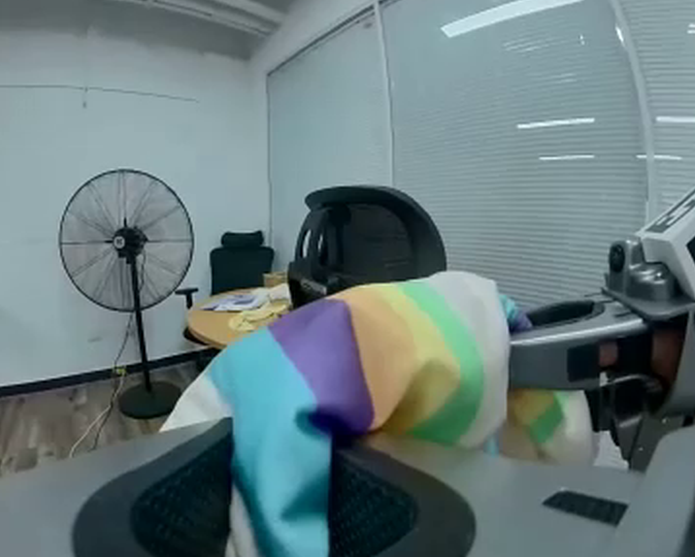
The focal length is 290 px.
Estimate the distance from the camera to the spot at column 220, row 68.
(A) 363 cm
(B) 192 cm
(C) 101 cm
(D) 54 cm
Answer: B
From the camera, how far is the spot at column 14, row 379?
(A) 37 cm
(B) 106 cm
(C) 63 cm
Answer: B
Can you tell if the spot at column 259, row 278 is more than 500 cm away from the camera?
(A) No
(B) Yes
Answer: A
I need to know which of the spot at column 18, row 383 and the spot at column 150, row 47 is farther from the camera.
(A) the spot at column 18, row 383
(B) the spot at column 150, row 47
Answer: B
